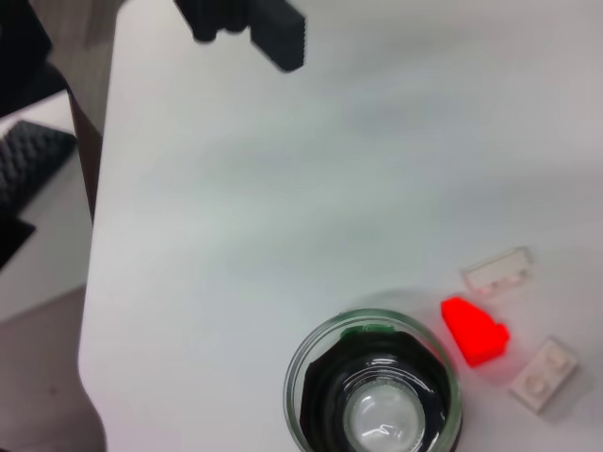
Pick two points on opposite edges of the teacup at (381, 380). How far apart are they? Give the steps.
Actual size ~ 7.6 cm
Edges: (285, 380), (458, 380)
Apparent size = 458 - 285 = 173 px
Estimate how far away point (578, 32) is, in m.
0.392
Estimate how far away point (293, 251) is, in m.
0.353
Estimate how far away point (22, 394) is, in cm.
74.3
